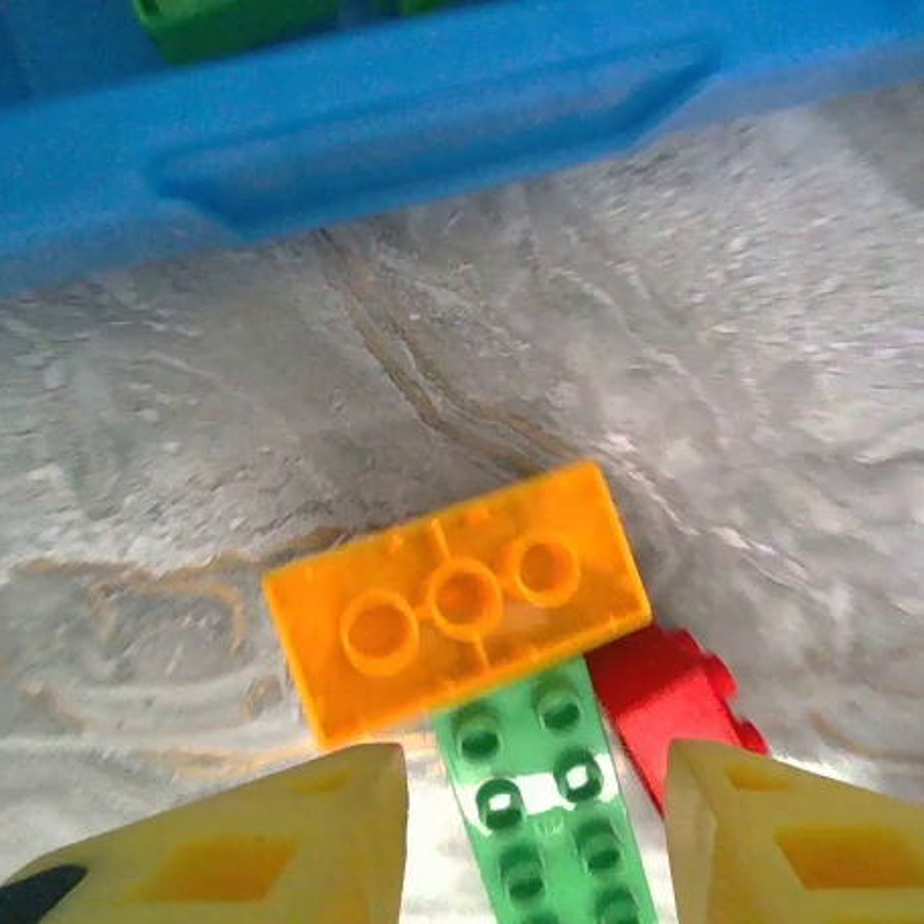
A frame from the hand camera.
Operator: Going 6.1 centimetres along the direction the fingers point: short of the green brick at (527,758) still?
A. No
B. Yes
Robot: A.
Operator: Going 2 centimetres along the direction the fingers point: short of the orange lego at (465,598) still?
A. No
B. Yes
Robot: B.
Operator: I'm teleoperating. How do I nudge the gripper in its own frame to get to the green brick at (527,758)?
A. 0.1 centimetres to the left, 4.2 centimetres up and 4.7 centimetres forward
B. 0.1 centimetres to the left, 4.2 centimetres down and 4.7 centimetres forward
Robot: B.
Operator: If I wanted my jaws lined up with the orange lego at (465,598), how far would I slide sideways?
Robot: 1.2 centimetres to the left.
